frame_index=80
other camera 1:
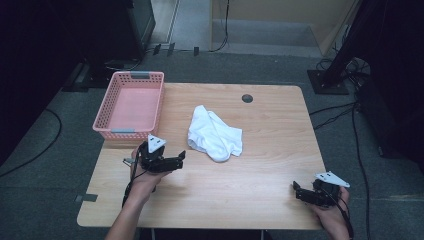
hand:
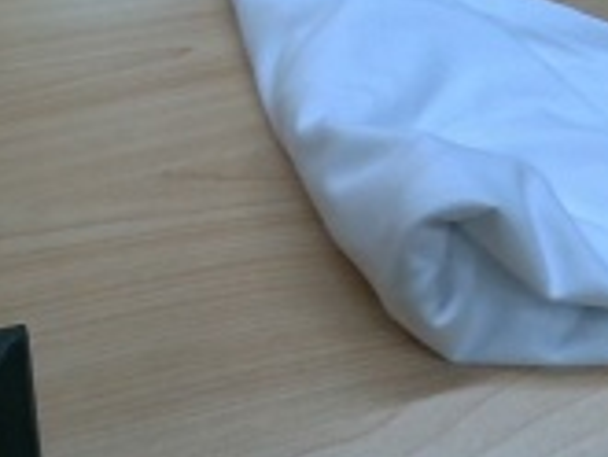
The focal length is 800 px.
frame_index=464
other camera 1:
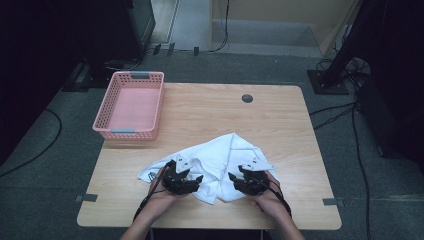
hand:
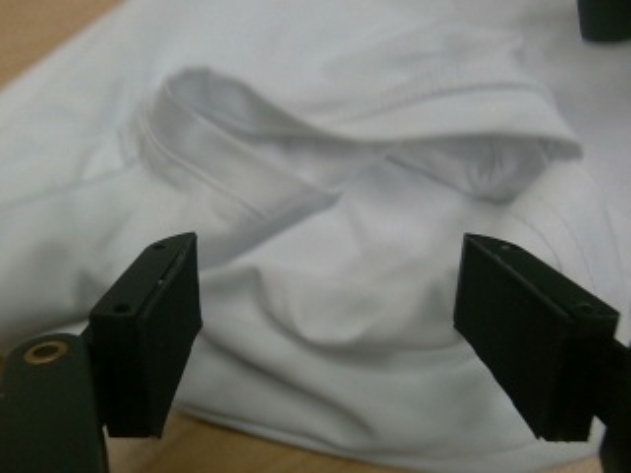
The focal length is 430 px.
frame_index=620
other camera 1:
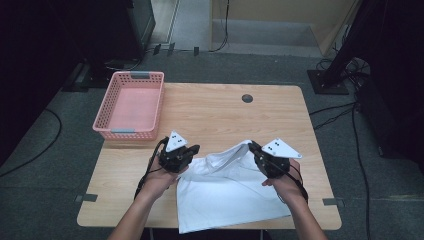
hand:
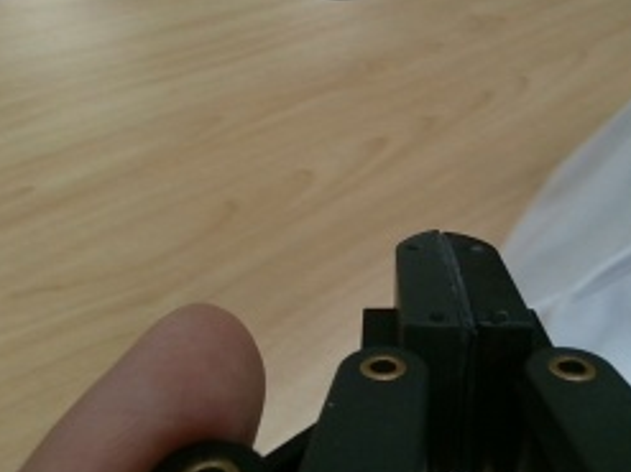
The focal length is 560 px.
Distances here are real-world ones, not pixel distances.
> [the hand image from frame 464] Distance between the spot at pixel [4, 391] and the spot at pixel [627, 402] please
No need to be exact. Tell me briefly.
Around 9 cm, point to point.
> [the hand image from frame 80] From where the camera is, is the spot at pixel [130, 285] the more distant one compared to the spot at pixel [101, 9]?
no
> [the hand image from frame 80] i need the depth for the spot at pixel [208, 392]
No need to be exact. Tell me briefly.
19 cm, roughly.
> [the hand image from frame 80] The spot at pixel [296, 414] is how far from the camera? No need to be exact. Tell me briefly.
Depth: 19 cm.
